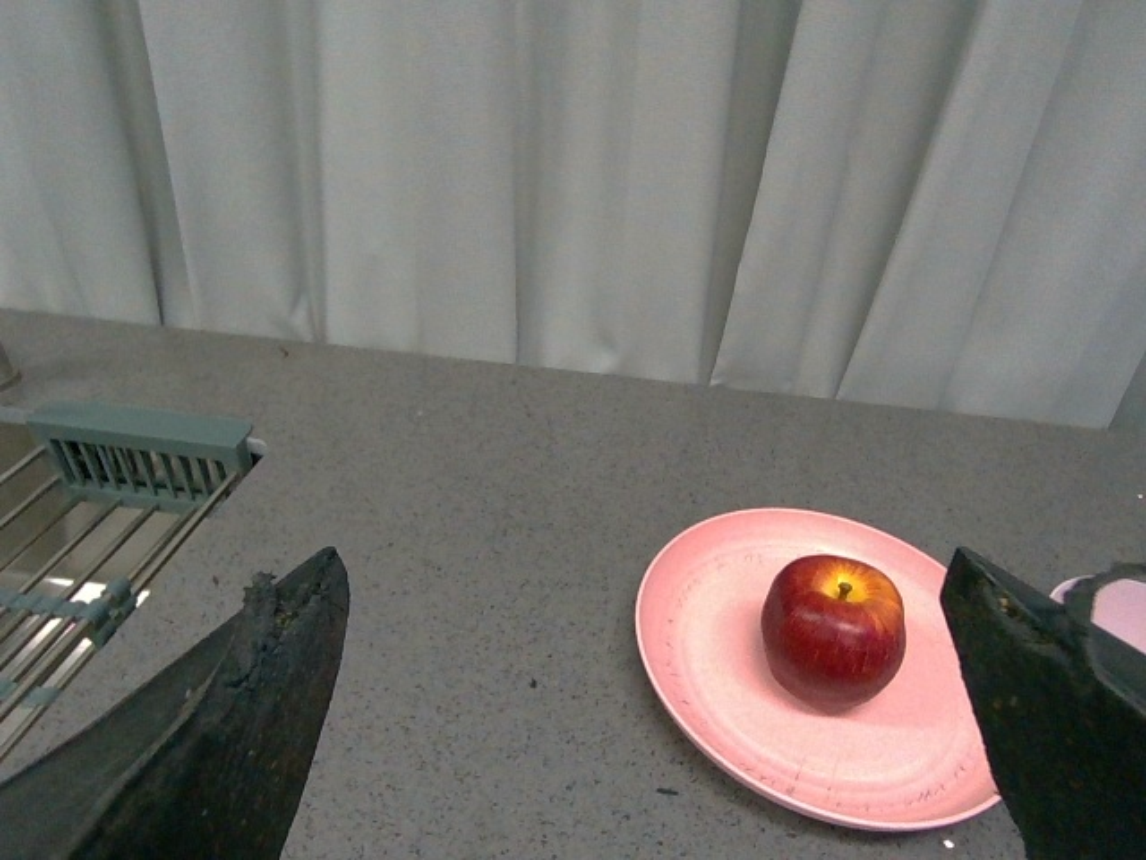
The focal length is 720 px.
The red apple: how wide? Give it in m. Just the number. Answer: 0.072
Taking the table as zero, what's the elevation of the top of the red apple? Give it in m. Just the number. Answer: 0.079
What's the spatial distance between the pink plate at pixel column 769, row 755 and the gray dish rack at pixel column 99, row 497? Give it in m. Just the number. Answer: 0.599
